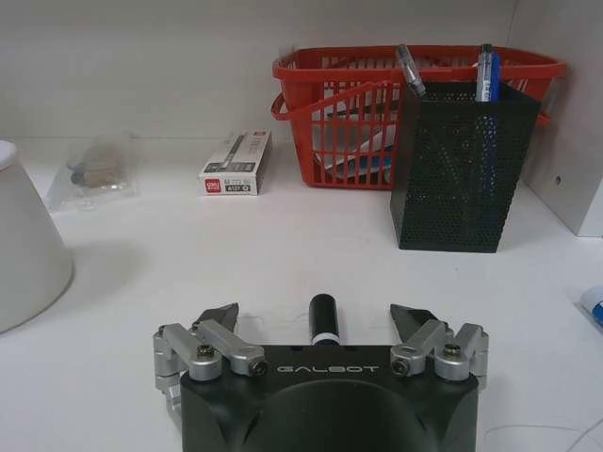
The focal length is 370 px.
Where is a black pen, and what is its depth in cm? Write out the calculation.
Location: (323, 320)
Edges: (309, 319), (336, 319)
Size in pixels = 336 - 309 = 27 px
Physical size ~ 1.5 cm
Depth = focal length * physical size / size in pixels = 370 * 1.5 / 27 = 20.6 cm
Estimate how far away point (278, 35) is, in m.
0.45
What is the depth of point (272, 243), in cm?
29.3
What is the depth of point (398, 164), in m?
0.29
